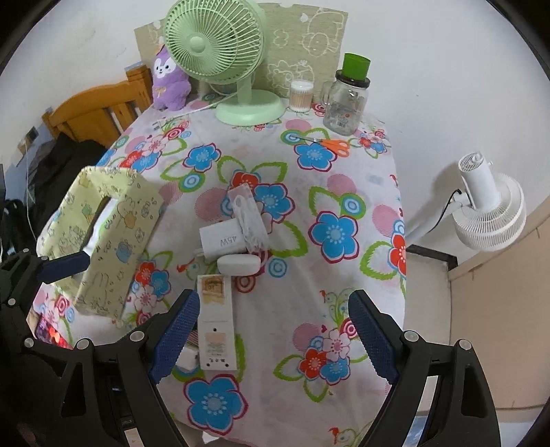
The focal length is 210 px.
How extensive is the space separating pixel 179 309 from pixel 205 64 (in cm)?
39.5

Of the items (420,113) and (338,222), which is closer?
(338,222)

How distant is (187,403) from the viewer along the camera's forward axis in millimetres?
194

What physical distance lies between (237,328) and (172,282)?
0.366 ft

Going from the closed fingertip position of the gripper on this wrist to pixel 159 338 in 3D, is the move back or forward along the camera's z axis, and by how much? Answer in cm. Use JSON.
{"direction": "back", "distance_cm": 6.0}

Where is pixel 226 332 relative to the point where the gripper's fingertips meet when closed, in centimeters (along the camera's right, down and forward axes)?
(-5.6, 7.8, 9.7)

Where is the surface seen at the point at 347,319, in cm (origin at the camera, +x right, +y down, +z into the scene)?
(9.7, 11.1, 25.2)

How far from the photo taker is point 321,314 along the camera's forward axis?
0.256m

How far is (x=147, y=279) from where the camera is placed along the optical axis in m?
0.270

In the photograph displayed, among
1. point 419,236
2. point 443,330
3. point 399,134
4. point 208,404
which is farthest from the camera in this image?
point 443,330

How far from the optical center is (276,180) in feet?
1.163

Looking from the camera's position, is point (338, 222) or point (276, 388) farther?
point (338, 222)

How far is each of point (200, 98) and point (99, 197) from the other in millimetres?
409

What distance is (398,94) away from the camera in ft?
1.294

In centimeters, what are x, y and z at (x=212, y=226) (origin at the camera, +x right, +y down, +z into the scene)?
(-8.4, -1.3, 28.3)

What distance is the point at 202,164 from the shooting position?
371mm

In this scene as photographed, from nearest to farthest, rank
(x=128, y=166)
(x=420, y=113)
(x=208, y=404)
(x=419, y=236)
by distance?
(x=208, y=404) < (x=128, y=166) < (x=420, y=113) < (x=419, y=236)

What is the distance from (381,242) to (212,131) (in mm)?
410

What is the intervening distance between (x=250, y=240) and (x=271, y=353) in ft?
0.479

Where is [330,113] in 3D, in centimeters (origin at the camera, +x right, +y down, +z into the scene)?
(12.5, -26.3, 39.3)

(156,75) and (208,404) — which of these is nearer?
(208,404)

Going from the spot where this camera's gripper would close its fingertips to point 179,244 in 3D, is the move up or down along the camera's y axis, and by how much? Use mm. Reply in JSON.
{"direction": "up", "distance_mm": 23}

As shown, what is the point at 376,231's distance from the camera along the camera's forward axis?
0.313 meters

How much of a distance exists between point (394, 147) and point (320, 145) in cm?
33.3

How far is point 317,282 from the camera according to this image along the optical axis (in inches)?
10.86

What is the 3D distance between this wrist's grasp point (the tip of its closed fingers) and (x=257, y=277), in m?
0.151

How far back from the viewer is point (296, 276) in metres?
0.279
